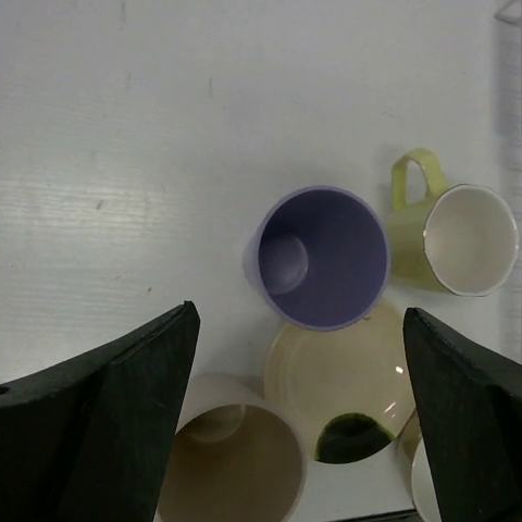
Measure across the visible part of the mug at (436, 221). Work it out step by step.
Actual size ≈ 9.7 cm
Opposite edges: (390, 217), (516, 228)
Size in pixels = √((516 − 390)² + (228 − 217)²) = 126 px
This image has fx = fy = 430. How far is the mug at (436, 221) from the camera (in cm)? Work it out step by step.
Distance = focal length × actual size / size in pixels = 430 × 9.7 / 126 = 33.1 cm
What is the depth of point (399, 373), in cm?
41.1
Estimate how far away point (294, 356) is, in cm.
37.7
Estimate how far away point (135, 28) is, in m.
0.342
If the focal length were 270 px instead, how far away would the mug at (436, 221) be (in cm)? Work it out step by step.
Distance = focal length × actual size / size in pixels = 270 × 9.7 / 126 = 20.8 cm
